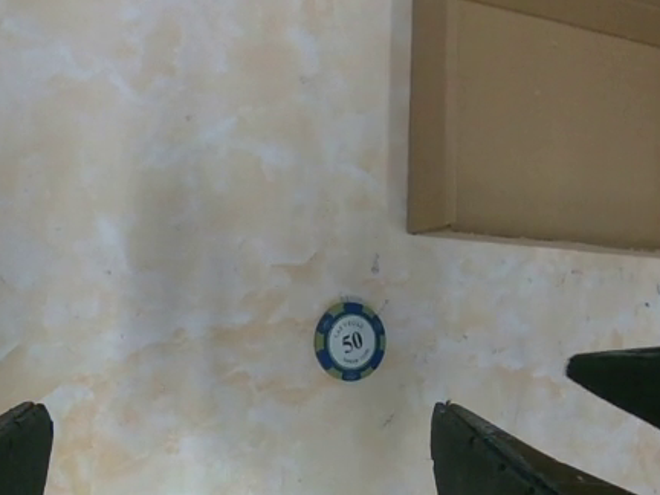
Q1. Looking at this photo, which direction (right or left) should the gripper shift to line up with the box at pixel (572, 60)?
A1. right

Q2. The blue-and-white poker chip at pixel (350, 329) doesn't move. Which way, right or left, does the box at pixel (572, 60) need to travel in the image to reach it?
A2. left

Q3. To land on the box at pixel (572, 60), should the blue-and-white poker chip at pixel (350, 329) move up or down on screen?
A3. up

